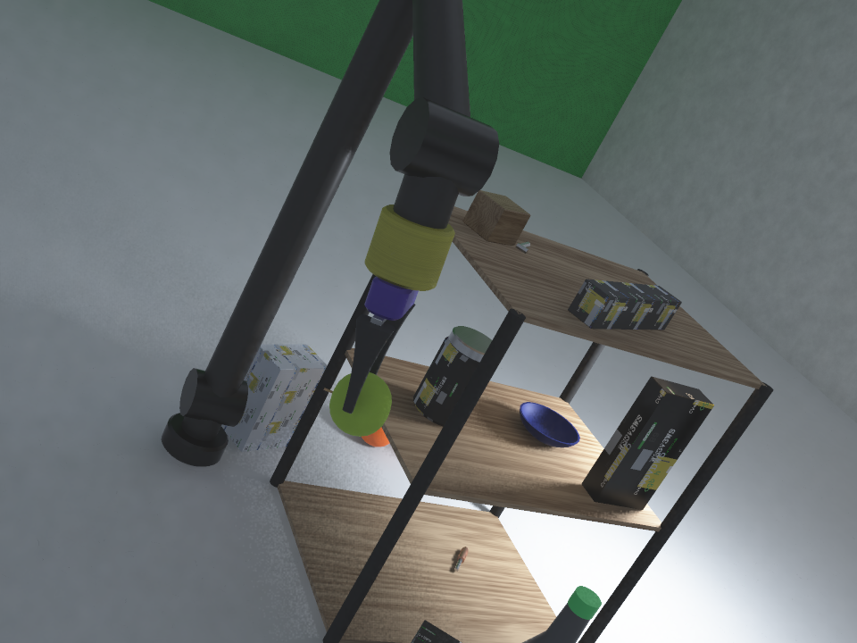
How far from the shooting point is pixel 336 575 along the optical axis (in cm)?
131.3

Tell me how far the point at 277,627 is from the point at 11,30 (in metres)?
2.211

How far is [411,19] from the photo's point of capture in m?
1.134

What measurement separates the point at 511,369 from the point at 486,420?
0.923m

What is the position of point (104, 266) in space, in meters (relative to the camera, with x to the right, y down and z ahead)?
(-0.600, -0.101, 1.785)

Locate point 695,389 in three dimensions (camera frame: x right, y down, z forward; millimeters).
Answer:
(359, 92, 1296)

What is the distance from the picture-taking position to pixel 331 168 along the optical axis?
1211 millimetres

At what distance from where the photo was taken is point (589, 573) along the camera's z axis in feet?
5.372

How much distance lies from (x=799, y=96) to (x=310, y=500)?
320.1 centimetres

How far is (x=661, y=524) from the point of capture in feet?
4.341

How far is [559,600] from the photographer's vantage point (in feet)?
5.001

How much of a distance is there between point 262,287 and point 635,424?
52.4cm

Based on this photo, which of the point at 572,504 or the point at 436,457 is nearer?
the point at 436,457

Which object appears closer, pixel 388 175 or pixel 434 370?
pixel 434 370

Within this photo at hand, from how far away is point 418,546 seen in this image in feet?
4.795

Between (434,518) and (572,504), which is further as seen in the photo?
(434,518)

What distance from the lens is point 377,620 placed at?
1.272 metres
